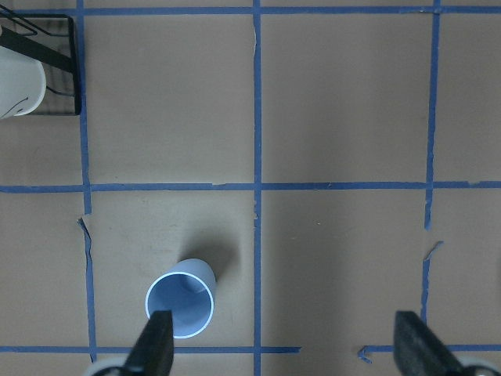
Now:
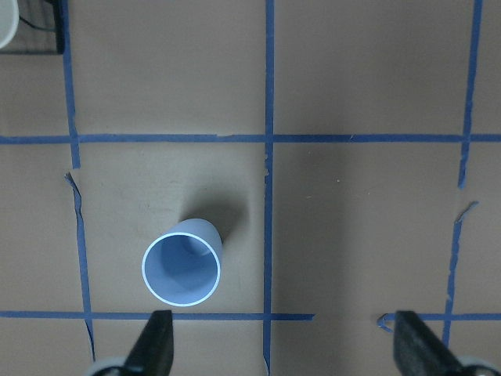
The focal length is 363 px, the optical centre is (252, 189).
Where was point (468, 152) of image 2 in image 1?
[432, 197]
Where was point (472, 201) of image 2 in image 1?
[438, 241]
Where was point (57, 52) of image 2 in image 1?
[75, 113]
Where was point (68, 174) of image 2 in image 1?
[80, 219]
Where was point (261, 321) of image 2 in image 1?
[251, 354]
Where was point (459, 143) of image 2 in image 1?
[424, 190]
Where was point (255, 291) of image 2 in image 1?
[246, 325]
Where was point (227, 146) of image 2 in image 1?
[221, 193]
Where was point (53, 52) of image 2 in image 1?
[71, 113]
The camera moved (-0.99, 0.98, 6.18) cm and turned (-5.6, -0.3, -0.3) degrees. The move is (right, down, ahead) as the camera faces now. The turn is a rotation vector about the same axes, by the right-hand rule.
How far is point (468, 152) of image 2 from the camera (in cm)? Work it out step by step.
Same point in image 1: (432, 197)
Lens distortion: small
Without the rotation = (432, 197) rotated by (5.6, 0.3, 0.3) degrees = (435, 162)
Shift in x = 435 - 468 = -33 px
Pixels from centre = 435 - 252 = 183 px
Depth = (focal length × move right - pixels from centre × move ahead) / shift = (363 × (-0.99) - 183 × 6.18) / (-33) = (-359.37 - 1130.94) / (-33) = -1490.31 / (-33) = 45.2 cm
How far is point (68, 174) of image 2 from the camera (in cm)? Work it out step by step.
Same point in image 1: (80, 219)
Lens distortion: small
Without the rotation = (80, 219) rotated by (5.6, 0.3, 0.3) degrees = (83, 183)
Shift in x = 83 - 68 = 15 px
Pixels from centre = 83 - 252 = -169 px
Depth = (focal length × move right - pixels from centre × move ahead) / shift = (363 × (-0.99) - (-169) × 6.18) / 15 = (-359.37 - (-1044.42)) / 15 = 685.05 / 15 = 45.7 cm
